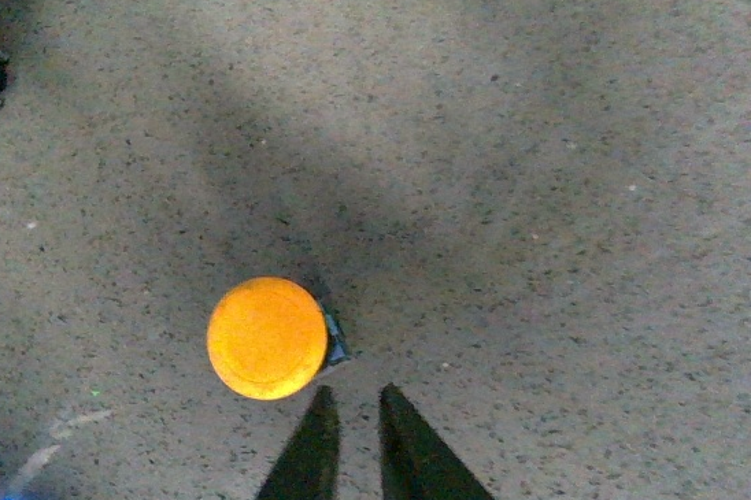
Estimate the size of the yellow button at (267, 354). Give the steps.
Physical span ≈ 3.8 cm
Endpoints: (267, 277), (267, 399)
Span in the image = 399 - 277 = 122 px
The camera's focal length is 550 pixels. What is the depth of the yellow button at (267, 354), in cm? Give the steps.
Depth = focal length · physical span / span in the image = 550 · 3.8 / 122 = 17.1 cm
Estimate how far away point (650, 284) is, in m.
0.221
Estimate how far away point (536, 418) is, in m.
0.219
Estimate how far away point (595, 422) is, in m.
0.215
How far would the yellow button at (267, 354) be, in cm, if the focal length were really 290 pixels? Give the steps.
Depth = focal length · physical span / span in the image = 290 · 3.8 / 122 = 9.0 cm
